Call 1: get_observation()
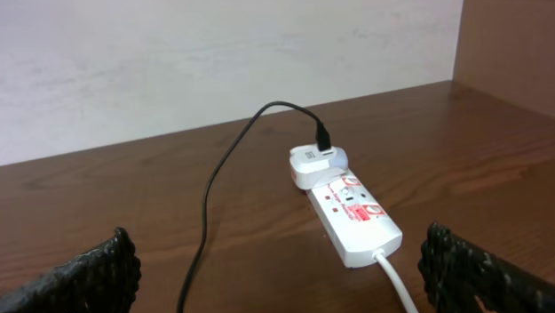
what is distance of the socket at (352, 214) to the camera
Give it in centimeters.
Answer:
~30.4 cm
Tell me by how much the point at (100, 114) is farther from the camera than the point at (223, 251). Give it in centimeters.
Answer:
~24.0 cm
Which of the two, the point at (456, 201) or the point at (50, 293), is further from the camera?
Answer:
The point at (456, 201)
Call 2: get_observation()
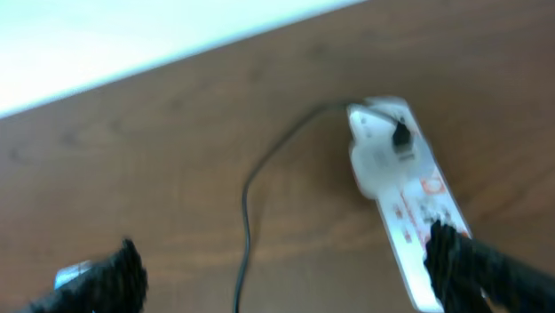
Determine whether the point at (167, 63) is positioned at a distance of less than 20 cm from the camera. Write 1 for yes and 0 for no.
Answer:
0
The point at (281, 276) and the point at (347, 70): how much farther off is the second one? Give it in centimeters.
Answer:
~9.6 cm
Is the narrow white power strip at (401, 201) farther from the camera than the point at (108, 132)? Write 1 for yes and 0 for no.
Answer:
0
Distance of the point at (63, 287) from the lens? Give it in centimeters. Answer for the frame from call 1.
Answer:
~6.6 cm
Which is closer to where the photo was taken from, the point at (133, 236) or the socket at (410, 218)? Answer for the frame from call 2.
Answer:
The socket at (410, 218)
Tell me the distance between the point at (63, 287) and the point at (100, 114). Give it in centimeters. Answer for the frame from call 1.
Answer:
~58.4 cm
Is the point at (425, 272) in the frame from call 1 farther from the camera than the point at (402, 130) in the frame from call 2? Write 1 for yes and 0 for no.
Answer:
0
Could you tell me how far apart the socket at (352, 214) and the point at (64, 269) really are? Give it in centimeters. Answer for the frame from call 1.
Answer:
~27.0 cm
